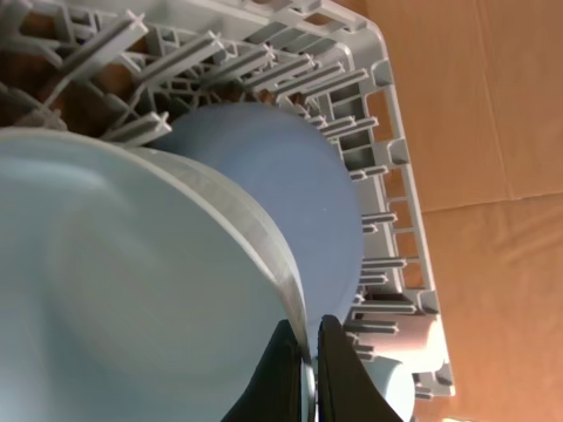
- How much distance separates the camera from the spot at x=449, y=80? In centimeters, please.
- 59.7 cm
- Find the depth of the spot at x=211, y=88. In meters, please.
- 0.335 m
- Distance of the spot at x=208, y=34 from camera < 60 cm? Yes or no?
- yes
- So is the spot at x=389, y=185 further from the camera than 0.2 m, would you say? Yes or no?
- yes
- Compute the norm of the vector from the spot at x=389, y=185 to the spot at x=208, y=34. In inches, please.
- 11.5 in
